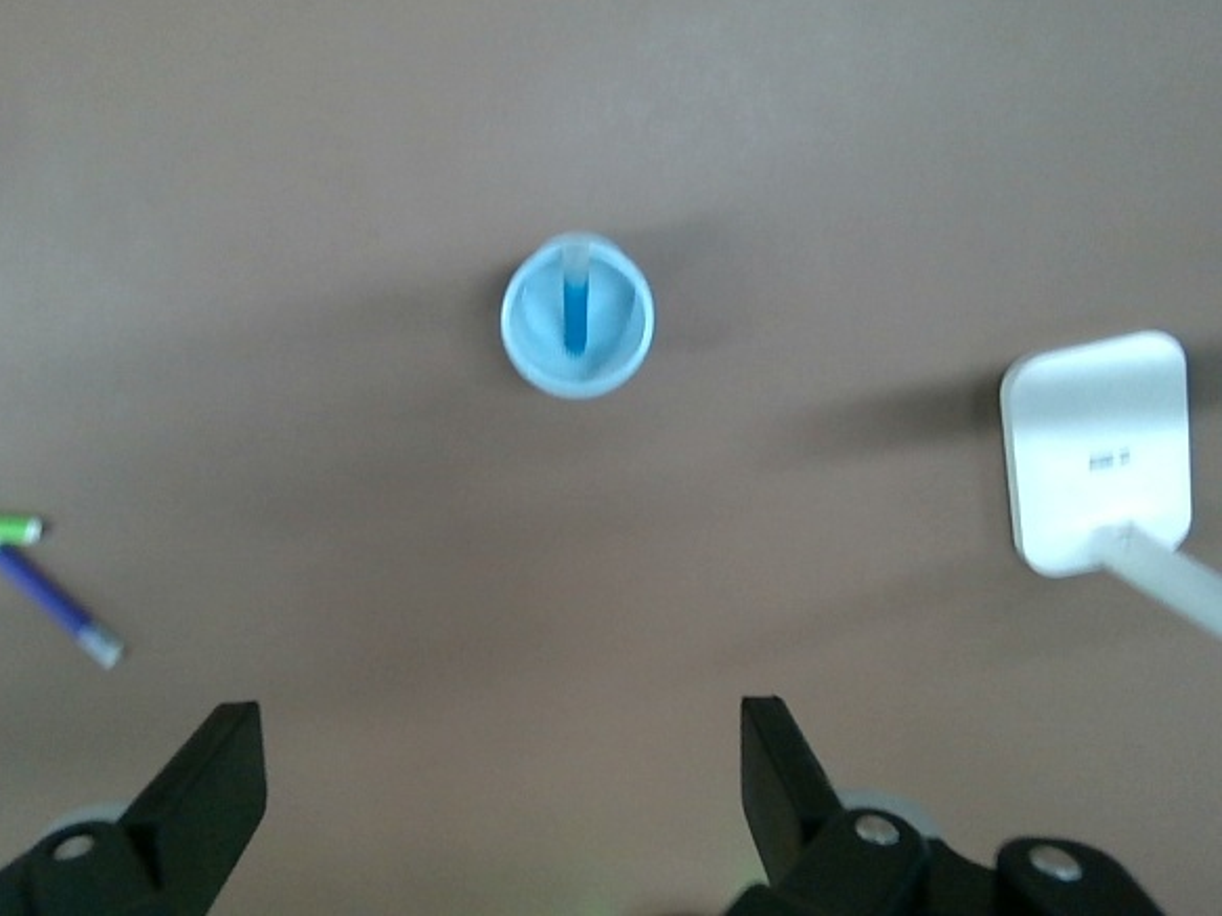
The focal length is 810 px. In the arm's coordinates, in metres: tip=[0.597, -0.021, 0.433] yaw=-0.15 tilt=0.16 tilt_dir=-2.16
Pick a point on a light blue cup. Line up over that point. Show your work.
Light blue cup: pixel (539, 365)
Spot straight below the gripper: (576, 345)
Offset right in the image ~ -0.021 m
Offset up in the image ~ -0.003 m
Image right, in the arm's axes = (cos(yaw), sin(yaw)) = (cos(-0.15), sin(-0.15)) = (0.989, -0.149)
Image up, in the arm's axes = (-sin(yaw), cos(yaw)) = (0.149, 0.989)
Move = offset right * image right + offset up * image up = -0.021 * (0.989, -0.149) + (-0.003) * (0.149, 0.989) = (-0.021, 0.000) m
Target = tip + move = (0.597, -0.021) + (-0.021, 0.000) = (0.576, -0.021) m
Length of the move = sqrt((-0.021)**2 + 0.000**2) = 0.021 m
Lined up before moving (within 0.02 m)? 0.021 >= 0.02, so no
